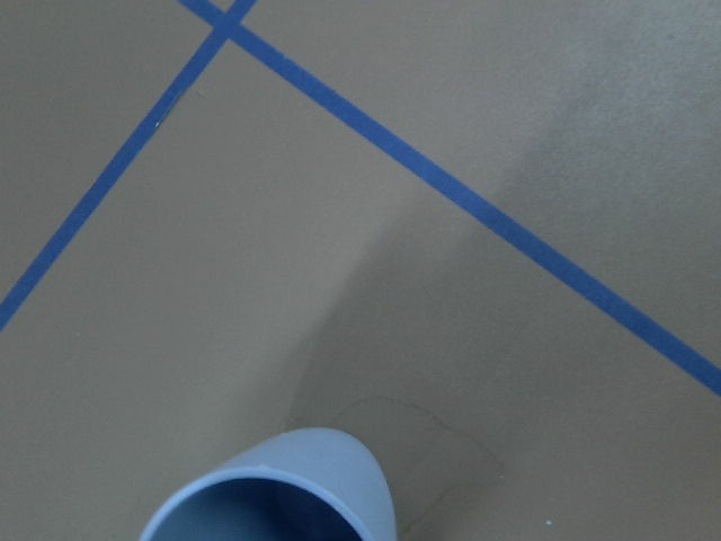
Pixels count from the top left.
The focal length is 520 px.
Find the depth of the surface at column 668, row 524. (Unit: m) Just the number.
0.225
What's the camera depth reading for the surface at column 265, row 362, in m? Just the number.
0.252
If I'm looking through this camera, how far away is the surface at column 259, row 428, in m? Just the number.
0.250
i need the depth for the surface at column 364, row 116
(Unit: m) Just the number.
0.249
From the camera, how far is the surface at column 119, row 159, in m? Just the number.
0.265
